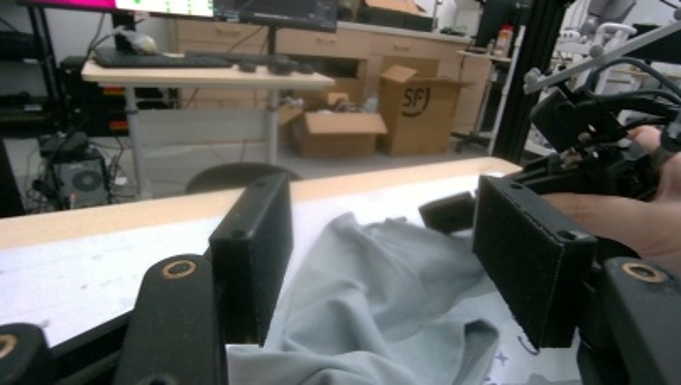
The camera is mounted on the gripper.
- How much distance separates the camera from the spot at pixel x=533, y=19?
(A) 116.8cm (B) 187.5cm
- (A)
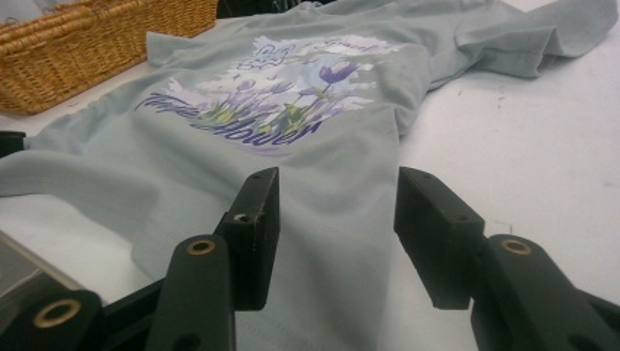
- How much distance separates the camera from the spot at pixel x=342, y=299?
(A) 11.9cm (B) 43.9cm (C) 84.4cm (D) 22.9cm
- (A)
